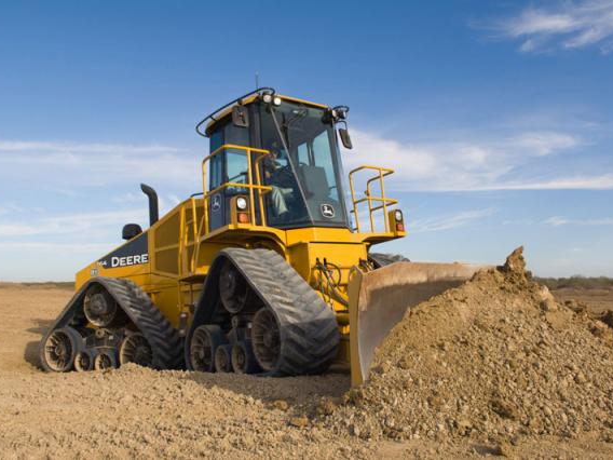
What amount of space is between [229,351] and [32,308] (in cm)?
1772

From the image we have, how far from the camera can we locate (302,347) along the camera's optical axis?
5551 mm

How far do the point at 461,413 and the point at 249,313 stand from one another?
10.9 ft

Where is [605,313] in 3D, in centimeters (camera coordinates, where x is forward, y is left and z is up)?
(517, -267, -75)

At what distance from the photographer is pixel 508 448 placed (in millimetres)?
3352

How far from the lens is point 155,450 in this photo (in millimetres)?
3769

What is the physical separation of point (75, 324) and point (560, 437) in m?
8.02

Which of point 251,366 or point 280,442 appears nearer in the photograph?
point 280,442

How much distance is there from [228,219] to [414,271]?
305 cm

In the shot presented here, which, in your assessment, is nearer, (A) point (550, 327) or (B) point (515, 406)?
(B) point (515, 406)

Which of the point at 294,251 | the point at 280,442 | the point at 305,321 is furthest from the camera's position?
the point at 294,251

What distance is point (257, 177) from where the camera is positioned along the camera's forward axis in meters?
7.12

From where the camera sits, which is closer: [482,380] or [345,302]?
[482,380]

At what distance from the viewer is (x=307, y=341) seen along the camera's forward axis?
5.58m

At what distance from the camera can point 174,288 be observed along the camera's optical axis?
8798mm

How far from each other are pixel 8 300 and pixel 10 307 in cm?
387

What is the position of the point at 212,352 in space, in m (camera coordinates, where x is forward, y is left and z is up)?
(6.80, 1.12, -1.45)

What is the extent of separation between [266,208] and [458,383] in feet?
12.8

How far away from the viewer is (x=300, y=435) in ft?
12.8

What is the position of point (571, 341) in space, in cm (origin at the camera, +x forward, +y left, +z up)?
(452, -207, -87)

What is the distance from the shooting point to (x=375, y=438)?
3.74 meters

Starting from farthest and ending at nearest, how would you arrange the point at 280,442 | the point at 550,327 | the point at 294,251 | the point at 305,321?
the point at 294,251, the point at 305,321, the point at 550,327, the point at 280,442

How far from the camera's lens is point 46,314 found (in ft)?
62.6
